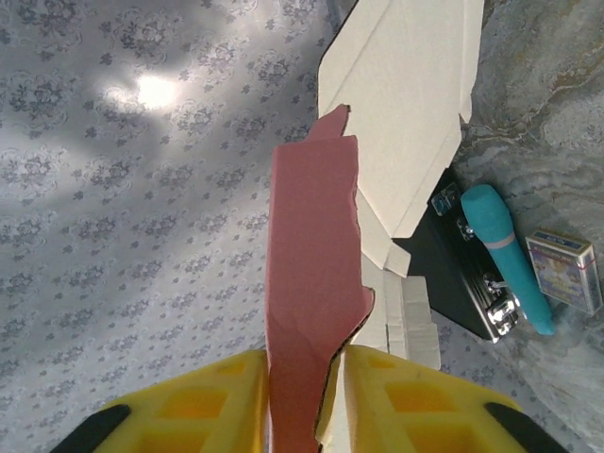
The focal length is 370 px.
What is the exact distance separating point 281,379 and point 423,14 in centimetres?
24.2

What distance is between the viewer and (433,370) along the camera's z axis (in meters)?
0.08

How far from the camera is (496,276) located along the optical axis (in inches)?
19.92

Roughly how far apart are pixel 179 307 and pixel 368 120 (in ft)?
1.90

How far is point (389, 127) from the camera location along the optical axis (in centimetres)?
25.6

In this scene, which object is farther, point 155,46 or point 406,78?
point 155,46

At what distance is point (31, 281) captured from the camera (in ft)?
1.65

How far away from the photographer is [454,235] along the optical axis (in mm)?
480

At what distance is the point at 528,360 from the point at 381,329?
0.47m

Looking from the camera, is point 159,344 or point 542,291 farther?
point 159,344

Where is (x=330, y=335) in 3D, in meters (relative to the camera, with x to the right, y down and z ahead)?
(0.007, 0.027, 0.093)

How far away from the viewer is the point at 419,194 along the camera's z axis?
0.34 meters

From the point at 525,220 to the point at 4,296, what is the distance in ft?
2.19

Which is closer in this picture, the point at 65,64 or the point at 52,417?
the point at 65,64

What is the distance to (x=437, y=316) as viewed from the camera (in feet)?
2.80

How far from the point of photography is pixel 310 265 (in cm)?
10.0

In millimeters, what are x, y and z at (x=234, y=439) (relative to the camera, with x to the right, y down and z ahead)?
(-11, 34, 58)
